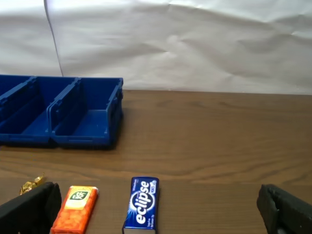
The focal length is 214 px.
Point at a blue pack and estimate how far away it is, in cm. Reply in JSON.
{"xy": [142, 205], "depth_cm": 25.3}
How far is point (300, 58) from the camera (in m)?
0.559
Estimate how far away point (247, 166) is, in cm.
35.4
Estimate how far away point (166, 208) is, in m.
0.280
